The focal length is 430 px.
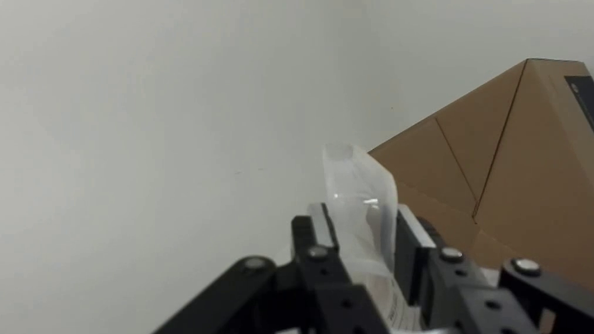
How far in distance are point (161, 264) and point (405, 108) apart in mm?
955

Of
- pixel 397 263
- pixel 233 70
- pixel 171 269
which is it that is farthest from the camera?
pixel 233 70

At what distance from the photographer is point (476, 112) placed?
99.3 centimetres

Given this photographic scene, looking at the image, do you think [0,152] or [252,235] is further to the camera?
[252,235]

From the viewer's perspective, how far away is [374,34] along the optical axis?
4.688ft

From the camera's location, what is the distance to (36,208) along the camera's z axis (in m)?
0.640

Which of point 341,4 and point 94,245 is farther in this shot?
point 341,4

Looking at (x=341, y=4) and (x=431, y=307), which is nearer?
(x=431, y=307)

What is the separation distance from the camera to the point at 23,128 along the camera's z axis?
0.661 metres

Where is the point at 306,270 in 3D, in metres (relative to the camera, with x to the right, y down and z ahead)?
(0.003, 0.029, 0.118)

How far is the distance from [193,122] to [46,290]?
409 millimetres

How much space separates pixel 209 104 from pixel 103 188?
296 millimetres

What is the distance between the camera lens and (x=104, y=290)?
677mm

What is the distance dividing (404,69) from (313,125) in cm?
45.4

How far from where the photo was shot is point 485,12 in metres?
1.217

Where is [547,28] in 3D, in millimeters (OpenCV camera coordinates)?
(629, -348, 1132)

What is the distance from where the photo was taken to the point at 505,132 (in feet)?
3.149

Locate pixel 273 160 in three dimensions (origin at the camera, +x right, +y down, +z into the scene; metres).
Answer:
(-0.054, -0.015, 0.985)

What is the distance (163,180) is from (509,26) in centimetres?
98.4

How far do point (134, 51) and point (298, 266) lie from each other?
2.677 feet

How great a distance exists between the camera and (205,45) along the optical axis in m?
0.954

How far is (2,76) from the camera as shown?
2.179 feet

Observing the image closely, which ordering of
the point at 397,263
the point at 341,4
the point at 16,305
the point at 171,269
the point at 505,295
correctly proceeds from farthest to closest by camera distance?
1. the point at 341,4
2. the point at 171,269
3. the point at 16,305
4. the point at 397,263
5. the point at 505,295
